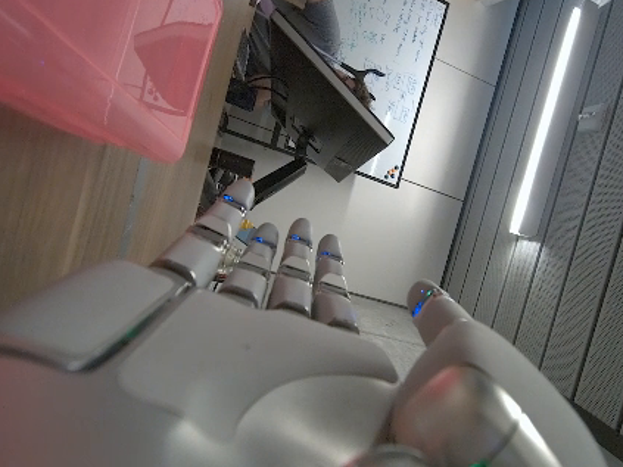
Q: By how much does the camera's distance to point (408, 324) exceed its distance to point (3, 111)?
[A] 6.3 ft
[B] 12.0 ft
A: [A] 6.3 ft
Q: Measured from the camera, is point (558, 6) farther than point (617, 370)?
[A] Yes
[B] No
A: [A] Yes
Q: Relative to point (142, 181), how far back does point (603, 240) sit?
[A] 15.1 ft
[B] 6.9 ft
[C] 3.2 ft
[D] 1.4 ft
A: [C] 3.2 ft
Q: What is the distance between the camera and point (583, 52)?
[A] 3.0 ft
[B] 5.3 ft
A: [B] 5.3 ft
